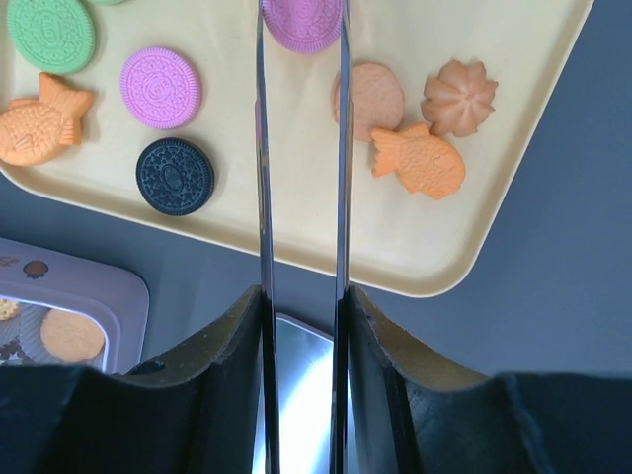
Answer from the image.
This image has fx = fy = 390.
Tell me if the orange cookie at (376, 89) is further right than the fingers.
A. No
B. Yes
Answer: B
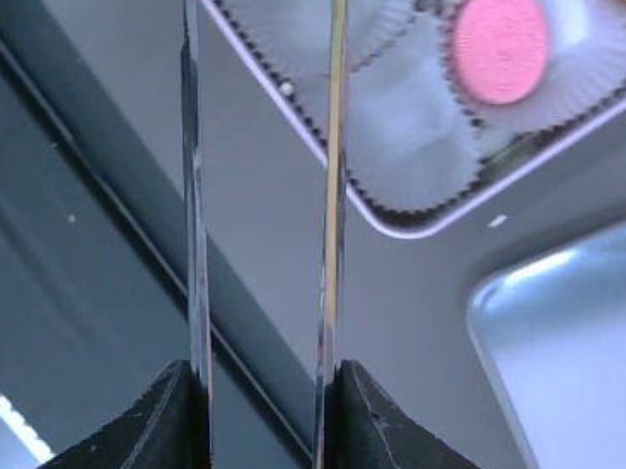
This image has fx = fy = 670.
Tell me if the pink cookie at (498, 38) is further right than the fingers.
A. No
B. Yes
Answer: B
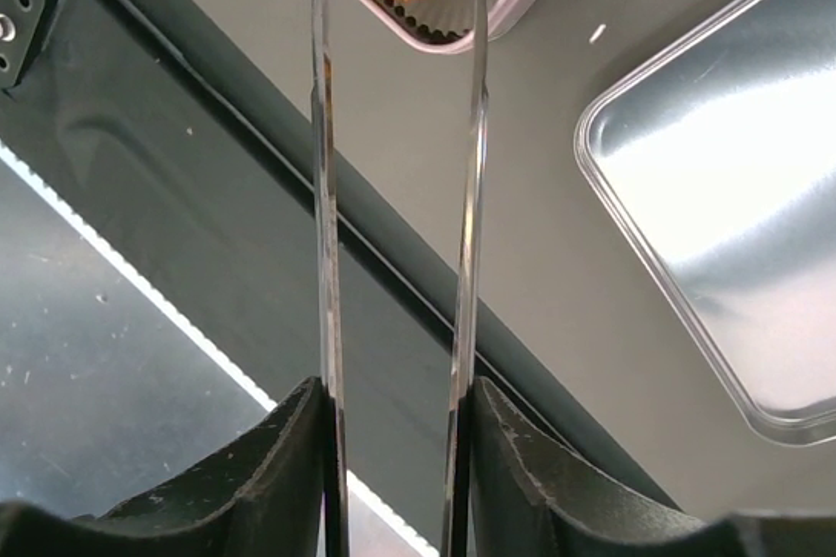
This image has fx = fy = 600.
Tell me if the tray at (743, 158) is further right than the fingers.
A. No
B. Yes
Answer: B
